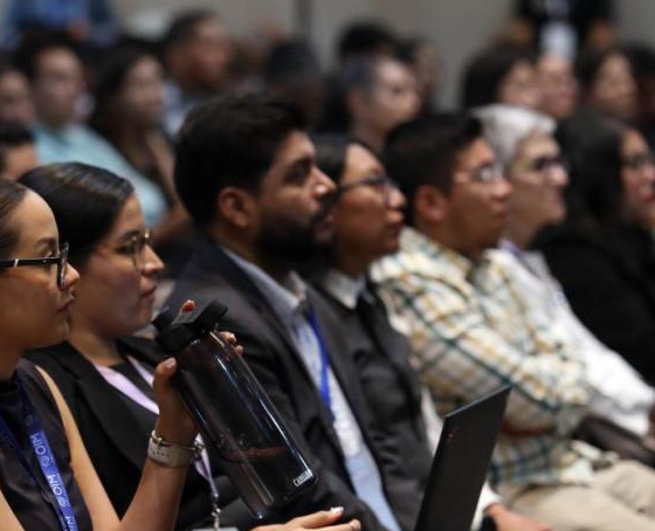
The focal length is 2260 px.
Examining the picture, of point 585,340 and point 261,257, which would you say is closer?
point 261,257

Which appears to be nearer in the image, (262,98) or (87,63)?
(262,98)

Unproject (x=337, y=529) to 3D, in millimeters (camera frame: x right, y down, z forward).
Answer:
(15, 404, 3468)

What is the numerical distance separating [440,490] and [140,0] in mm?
10348

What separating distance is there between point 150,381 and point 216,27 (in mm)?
6812

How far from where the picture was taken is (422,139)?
5.69 metres

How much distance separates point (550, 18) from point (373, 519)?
10.5 meters

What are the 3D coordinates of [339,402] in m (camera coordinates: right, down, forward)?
(0.02, 0.28, 4.59)

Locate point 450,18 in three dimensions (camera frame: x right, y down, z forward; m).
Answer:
(0.86, -1.71, 15.72)

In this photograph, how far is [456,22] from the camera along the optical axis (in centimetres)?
1571

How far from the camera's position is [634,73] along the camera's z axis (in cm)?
1138

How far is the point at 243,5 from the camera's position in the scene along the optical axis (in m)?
14.7

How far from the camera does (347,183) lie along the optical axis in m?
5.13

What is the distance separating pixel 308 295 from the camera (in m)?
4.79

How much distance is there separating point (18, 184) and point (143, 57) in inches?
205

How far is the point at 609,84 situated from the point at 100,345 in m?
6.76

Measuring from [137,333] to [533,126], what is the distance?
2557 millimetres

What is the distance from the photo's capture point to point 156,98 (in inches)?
335

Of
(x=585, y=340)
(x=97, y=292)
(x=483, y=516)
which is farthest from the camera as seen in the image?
(x=585, y=340)

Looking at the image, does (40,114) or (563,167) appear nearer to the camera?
(563,167)

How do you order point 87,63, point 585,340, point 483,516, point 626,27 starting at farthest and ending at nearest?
1. point 626,27
2. point 87,63
3. point 585,340
4. point 483,516

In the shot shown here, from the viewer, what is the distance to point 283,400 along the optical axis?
4.27 metres

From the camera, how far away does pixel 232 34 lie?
47.4 ft
